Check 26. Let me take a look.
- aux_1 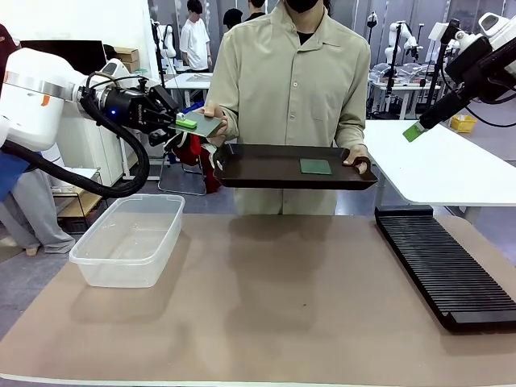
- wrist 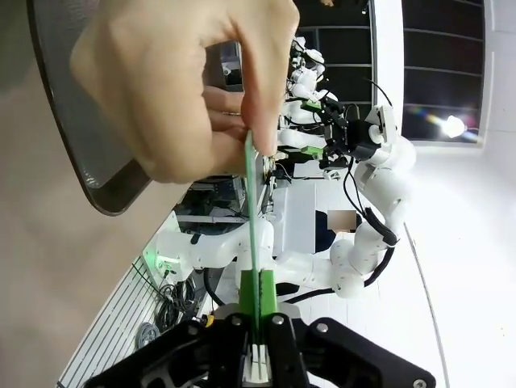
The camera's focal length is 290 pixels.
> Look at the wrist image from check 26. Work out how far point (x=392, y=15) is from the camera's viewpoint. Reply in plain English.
Along the camera's viewing axis, point (x=392, y=15) is 14.5 feet out.
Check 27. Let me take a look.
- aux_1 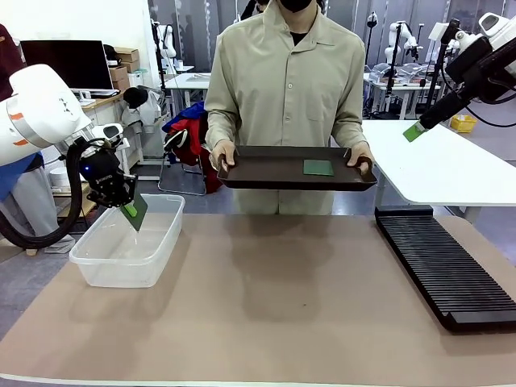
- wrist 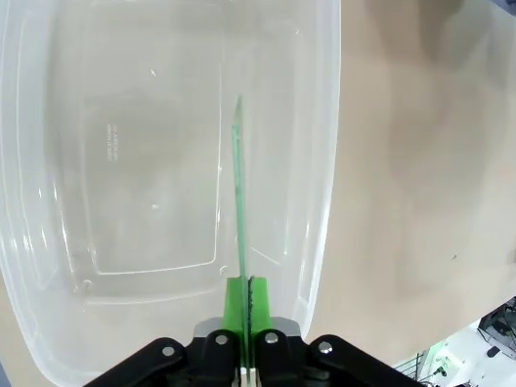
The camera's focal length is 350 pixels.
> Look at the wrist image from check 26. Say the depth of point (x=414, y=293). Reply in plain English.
Relative to the camera, point (x=414, y=293) sits at a depth of 9.5 feet.
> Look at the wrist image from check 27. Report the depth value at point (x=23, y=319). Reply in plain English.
The estimated depth of point (x=23, y=319) from the camera is 0.6 feet.
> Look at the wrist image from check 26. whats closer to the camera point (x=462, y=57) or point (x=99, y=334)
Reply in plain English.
For point (x=462, y=57) versus point (x=99, y=334), closer to the camera is point (x=99, y=334).
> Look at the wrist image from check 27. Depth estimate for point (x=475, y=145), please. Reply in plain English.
The depth at point (x=475, y=145) is 1.5 feet.
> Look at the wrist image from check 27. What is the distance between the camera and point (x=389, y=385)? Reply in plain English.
From the look of it, point (x=389, y=385) is 0.3 feet from the camera.
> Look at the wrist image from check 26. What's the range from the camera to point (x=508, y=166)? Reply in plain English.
The depth at point (x=508, y=166) is 13.4 feet.
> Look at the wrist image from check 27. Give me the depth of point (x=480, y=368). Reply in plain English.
The camera sees point (x=480, y=368) at a depth of 2.3 feet.
